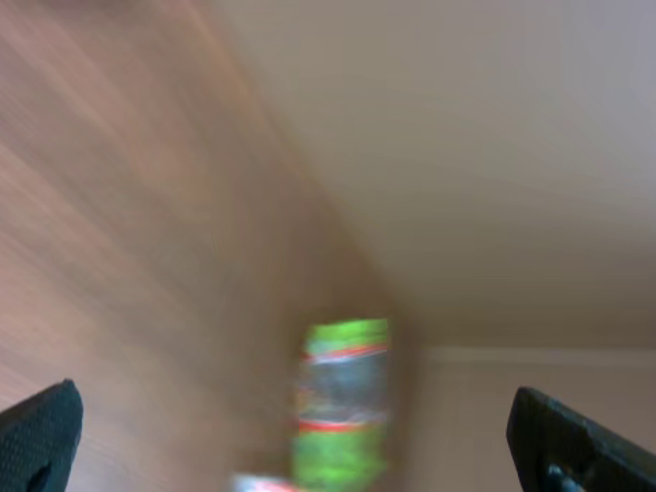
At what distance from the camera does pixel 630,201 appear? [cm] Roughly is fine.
46 centimetres.
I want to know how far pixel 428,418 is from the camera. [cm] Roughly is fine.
72 centimetres.
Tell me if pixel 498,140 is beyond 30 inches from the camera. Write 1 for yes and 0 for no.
0
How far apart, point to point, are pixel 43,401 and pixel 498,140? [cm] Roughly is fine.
44 centimetres.
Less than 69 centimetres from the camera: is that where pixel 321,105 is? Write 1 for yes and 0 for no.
1
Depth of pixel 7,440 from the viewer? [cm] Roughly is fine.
7 centimetres.
